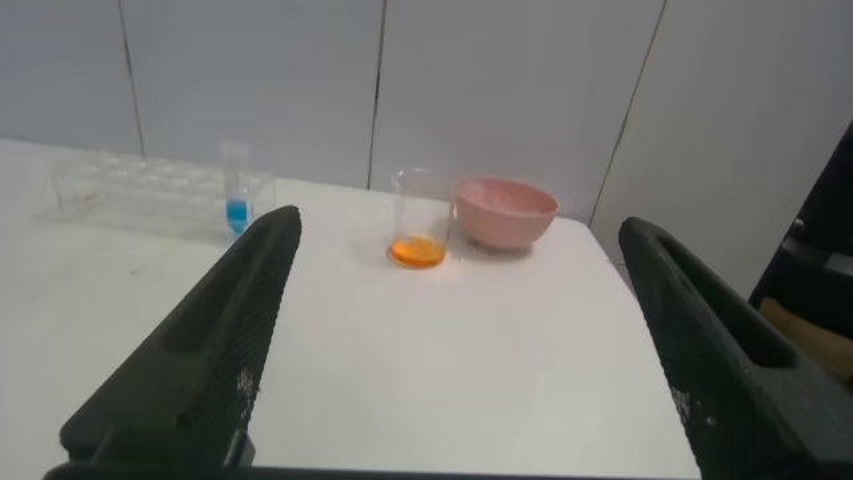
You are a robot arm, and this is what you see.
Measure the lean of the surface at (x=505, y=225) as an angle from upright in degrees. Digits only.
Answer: 17
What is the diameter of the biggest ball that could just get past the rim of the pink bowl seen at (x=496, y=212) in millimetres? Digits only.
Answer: 140
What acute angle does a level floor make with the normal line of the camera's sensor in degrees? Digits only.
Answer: 26
